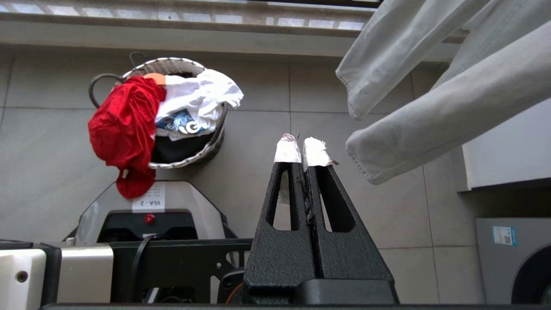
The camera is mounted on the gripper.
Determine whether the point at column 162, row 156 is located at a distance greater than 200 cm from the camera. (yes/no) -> no
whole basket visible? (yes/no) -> yes
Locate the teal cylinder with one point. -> There isn't a teal cylinder in this view.
